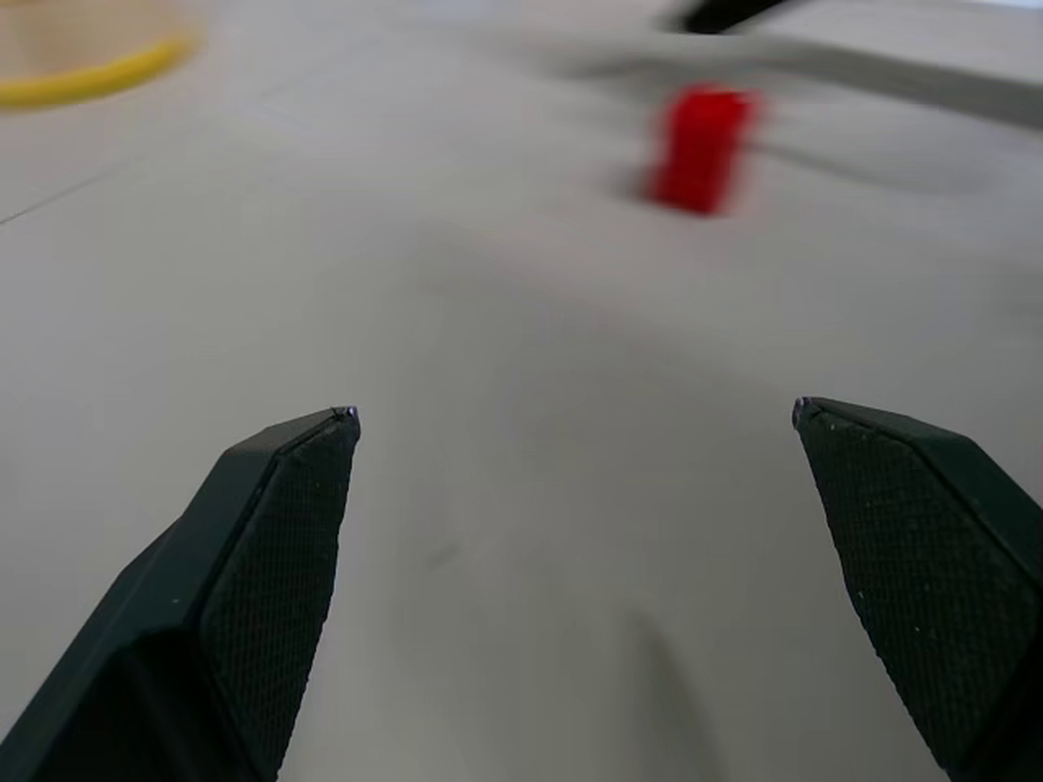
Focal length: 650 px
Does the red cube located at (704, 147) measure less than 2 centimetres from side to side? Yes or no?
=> No.
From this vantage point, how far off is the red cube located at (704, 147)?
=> I'd estimate 239 millimetres.
